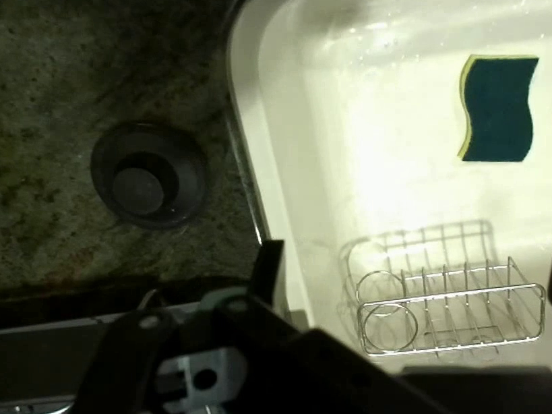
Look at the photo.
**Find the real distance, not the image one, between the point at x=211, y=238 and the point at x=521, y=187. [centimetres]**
39.1 cm.

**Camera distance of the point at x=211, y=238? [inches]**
15.4 in.

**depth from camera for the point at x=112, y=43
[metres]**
0.335 m.

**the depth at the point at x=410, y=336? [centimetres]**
55.1 cm.

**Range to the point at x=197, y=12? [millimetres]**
319 mm.

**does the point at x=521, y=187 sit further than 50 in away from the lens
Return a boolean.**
False

